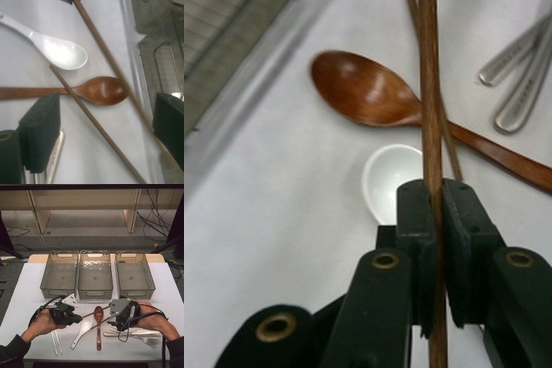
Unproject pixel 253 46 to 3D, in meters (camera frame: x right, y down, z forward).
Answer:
(-0.071, -0.087, 0.219)

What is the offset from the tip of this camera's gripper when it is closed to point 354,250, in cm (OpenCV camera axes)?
(-2.9, 2.8, 7.0)

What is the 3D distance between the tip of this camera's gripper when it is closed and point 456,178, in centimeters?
8.6

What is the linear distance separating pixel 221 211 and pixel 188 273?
3.5 centimetres

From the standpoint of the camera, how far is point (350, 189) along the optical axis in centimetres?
19.3

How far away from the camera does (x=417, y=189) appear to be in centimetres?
10.0

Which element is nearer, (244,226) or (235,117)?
(244,226)

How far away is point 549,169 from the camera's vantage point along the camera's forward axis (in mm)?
184

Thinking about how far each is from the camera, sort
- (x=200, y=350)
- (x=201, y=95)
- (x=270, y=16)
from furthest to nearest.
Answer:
1. (x=270, y=16)
2. (x=201, y=95)
3. (x=200, y=350)

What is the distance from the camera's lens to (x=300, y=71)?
0.22 m

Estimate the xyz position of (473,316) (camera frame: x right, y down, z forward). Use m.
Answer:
(0.024, 0.031, 0.074)

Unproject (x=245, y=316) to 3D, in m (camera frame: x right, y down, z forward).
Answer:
(-0.061, 0.067, 0.174)

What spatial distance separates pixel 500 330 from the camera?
0.07 m

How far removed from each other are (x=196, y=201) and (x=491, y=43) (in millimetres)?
210

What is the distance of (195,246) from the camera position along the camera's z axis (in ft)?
0.61

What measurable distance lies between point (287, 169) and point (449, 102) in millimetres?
108

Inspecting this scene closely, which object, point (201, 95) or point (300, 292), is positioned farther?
point (201, 95)

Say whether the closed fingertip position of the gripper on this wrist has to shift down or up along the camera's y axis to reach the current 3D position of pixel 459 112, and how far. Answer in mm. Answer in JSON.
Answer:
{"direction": "up", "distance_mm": 53}

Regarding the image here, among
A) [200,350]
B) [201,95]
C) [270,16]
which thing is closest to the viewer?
[200,350]

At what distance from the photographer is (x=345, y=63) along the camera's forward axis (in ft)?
0.64

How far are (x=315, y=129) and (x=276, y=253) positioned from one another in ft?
0.25

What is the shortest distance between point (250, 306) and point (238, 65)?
14.2 cm

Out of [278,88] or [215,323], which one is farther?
[278,88]

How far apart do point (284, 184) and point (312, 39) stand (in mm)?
102

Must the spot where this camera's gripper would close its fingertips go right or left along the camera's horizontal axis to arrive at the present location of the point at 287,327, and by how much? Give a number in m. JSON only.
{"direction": "left", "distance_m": 0.036}

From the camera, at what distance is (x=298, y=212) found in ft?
0.62

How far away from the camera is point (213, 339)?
172mm
